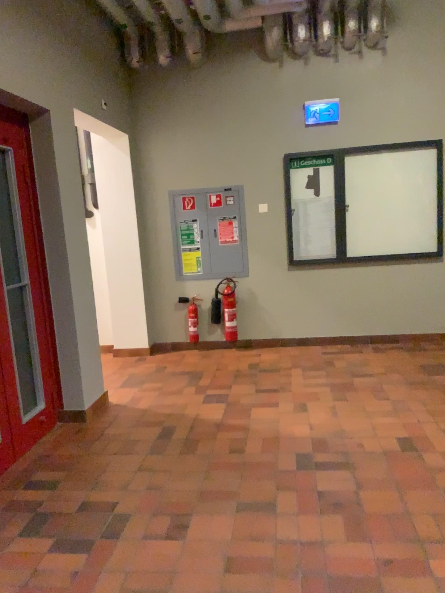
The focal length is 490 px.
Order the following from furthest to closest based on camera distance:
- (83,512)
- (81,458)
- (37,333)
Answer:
(37,333) → (81,458) → (83,512)

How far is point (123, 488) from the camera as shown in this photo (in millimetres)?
2641

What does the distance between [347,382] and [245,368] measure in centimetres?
99

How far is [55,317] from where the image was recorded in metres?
3.55

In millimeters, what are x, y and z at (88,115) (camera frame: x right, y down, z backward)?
(-1096, -1431, -4059)

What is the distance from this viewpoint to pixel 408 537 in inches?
83.4

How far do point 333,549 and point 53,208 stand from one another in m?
2.67

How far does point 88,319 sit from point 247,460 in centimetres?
168

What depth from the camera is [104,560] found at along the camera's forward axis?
82.4 inches

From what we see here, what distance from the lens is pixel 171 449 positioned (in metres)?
3.06

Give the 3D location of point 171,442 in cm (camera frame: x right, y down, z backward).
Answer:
(-32, 97, -316)

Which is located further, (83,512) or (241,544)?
(83,512)

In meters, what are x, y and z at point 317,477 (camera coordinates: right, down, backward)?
(0.51, 0.99, -2.62)

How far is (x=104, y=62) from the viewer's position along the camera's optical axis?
14.5 feet

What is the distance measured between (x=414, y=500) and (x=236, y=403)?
5.30ft

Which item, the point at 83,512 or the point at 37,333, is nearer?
the point at 83,512

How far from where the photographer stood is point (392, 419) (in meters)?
3.28

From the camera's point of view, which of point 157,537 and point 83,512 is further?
point 83,512

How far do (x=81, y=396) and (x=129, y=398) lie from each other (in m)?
0.43

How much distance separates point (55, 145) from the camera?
3.36 meters

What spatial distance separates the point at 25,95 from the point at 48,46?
0.57 meters

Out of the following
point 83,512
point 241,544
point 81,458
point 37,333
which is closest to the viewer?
point 241,544

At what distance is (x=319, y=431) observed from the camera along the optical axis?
318 centimetres
